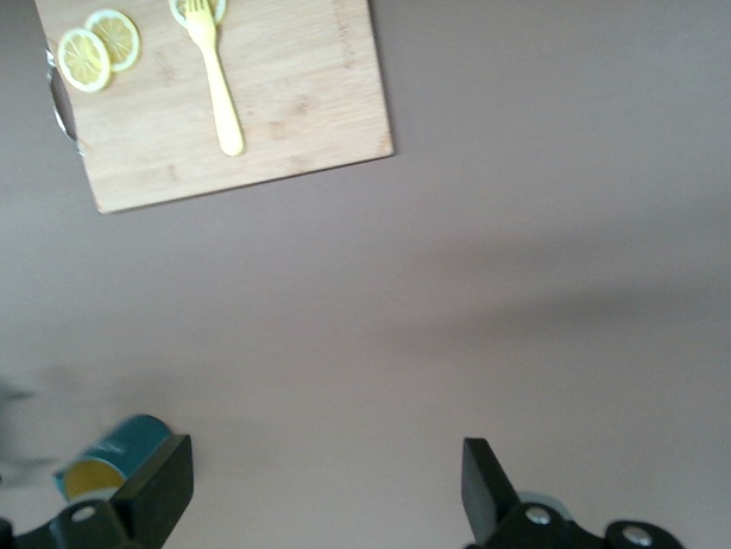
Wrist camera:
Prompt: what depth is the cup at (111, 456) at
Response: ~0.492 m

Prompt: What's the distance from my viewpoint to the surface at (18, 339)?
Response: ~0.576 m

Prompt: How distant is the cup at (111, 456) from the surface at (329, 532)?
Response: ~0.281 m

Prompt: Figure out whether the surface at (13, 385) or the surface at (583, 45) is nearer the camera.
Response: the surface at (583, 45)

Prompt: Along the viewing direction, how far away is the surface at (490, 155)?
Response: ~0.468 m

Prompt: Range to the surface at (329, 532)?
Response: ~0.581 m

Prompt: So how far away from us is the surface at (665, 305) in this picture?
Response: ~0.478 m

